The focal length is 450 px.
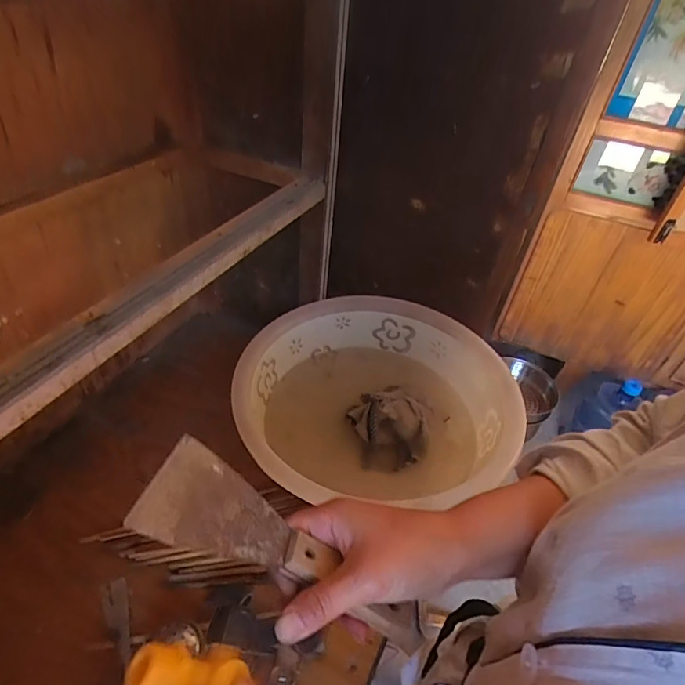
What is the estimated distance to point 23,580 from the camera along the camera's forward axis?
51.1 cm

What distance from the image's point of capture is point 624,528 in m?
0.197

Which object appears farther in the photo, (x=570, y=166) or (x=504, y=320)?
(x=504, y=320)

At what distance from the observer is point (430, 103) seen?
662mm

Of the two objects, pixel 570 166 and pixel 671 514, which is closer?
pixel 671 514

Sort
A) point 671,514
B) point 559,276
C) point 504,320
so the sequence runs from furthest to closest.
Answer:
1. point 504,320
2. point 559,276
3. point 671,514

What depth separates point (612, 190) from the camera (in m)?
1.396

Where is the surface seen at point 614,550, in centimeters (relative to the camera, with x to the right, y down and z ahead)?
(11.6, 8.9, 19.3)

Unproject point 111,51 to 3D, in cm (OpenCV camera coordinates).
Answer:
(-27.8, -35.1, 54.5)

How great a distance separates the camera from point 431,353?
0.742 meters

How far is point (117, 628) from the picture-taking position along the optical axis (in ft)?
1.546

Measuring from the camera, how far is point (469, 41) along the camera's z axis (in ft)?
1.446

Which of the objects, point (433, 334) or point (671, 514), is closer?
point (671, 514)

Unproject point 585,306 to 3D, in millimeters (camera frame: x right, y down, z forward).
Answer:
(916, -134, 1701)

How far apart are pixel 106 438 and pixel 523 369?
1.702m

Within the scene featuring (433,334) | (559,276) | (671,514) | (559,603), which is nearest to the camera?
(671,514)

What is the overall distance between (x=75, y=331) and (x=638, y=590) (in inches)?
14.80

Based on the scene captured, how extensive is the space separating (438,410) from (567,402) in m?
1.575

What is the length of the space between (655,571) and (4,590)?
0.625 meters

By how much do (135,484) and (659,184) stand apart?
5.201 ft

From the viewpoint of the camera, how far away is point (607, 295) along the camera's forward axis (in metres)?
1.628

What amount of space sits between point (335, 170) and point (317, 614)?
53.0 centimetres

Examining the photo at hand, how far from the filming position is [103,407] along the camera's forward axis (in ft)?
2.244
